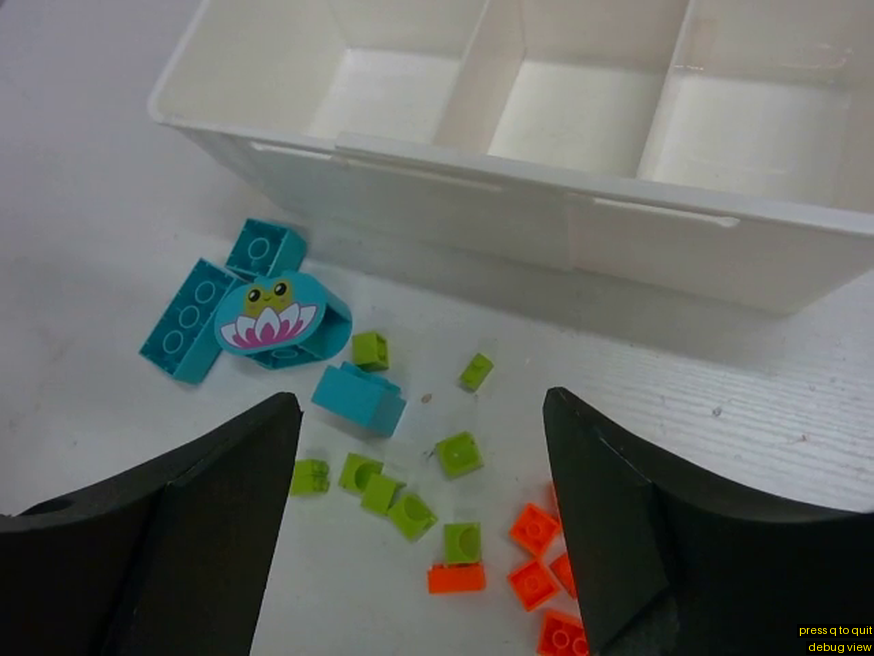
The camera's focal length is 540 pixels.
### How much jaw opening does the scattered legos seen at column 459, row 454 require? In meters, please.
Around 0.018 m.

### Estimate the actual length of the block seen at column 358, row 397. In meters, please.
Around 0.041 m.

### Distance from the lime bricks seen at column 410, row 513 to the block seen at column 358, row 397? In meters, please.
Around 0.055 m.

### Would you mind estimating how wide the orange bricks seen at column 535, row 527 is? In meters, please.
Around 0.016 m.

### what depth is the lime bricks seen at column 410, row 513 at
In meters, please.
Around 0.234 m.

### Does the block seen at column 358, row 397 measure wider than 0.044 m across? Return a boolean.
False

